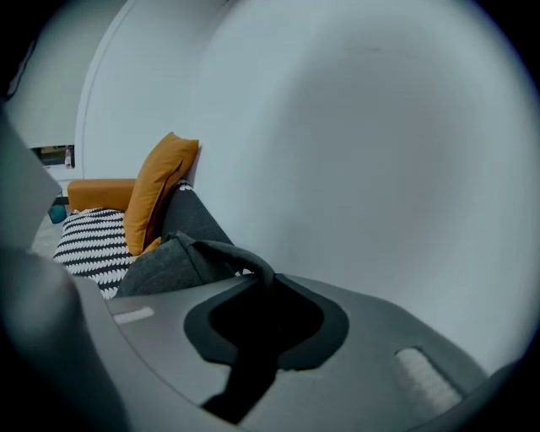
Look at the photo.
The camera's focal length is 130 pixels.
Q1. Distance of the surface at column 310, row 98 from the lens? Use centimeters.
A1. roughly 12.3 centimeters

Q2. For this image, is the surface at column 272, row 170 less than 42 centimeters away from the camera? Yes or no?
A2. yes

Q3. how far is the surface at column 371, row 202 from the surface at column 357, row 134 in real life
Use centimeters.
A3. roughly 6.9 centimeters

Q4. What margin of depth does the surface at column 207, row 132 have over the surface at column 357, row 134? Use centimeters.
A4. roughly 20.8 centimeters

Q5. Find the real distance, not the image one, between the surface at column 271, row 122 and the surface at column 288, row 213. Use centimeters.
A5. roughly 13.8 centimeters

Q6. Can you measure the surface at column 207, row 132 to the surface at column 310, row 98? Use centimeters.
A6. roughly 30.7 centimeters

